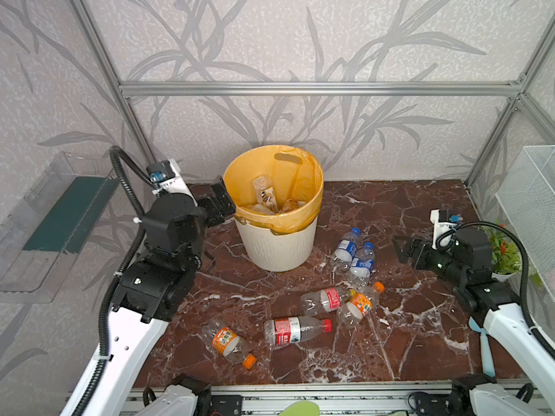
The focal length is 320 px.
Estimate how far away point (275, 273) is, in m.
0.988
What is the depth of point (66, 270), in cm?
62.3
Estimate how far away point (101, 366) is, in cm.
39.3
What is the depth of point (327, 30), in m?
0.861
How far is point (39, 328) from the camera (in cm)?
70.4
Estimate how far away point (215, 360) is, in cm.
83.0
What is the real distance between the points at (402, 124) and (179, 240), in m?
0.877
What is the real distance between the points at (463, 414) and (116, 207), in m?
1.057
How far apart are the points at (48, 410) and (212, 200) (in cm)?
64.5
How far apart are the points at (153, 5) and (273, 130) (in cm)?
47.0
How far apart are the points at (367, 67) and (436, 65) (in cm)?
20.0
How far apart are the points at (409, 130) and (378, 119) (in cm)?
12.1
